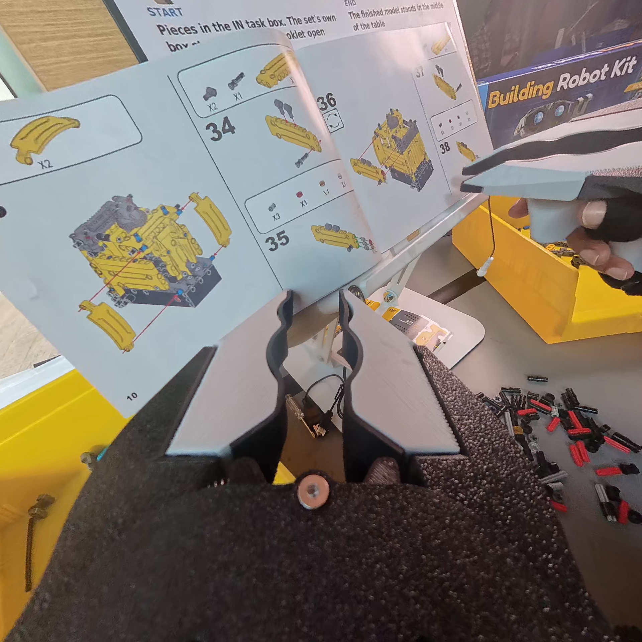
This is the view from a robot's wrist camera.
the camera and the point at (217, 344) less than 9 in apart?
Yes.

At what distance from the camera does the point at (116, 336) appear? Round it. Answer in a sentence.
The z-distance from the camera to the point at (116, 336) is 5 in.

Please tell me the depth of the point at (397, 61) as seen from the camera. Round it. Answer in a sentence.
The depth of the point at (397, 61) is 8 in.

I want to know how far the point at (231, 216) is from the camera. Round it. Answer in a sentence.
The point at (231, 216) sits 5 in from the camera.

